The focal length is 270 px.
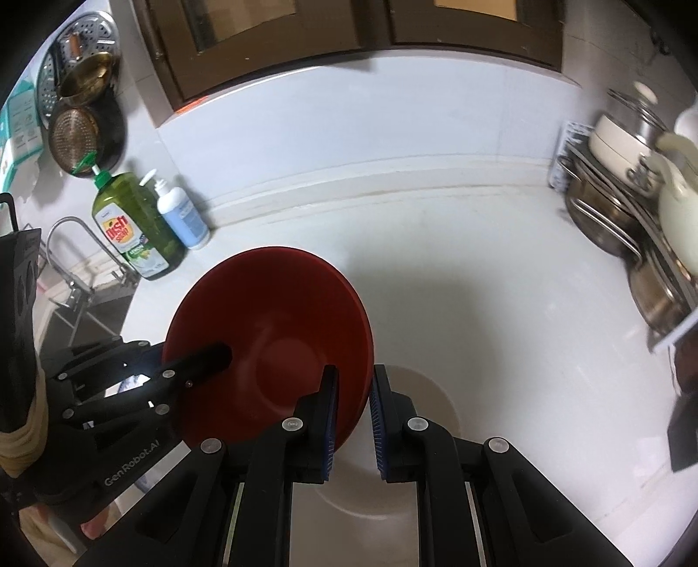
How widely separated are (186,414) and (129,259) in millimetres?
451

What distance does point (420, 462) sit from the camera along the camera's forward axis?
66 millimetres

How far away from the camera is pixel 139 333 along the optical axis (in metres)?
0.37

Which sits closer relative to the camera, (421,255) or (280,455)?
(280,455)

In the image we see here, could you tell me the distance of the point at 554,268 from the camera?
32.1cm

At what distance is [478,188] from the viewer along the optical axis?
1.439 ft

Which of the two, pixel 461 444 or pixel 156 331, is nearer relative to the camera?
pixel 461 444

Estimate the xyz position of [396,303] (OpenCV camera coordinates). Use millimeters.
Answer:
(54, 4, 332)

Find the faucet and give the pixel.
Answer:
[79, 283]

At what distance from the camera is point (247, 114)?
323mm

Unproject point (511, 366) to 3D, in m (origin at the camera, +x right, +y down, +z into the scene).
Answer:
(0.180, 0.076, 0.262)

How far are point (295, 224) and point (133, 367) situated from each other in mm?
375

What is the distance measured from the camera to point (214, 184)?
0.42m

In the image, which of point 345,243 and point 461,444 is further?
point 345,243

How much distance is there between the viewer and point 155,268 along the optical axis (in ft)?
1.36

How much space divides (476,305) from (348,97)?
0.35 meters

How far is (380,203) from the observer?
446mm

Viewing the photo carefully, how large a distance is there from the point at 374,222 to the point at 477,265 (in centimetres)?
17.6
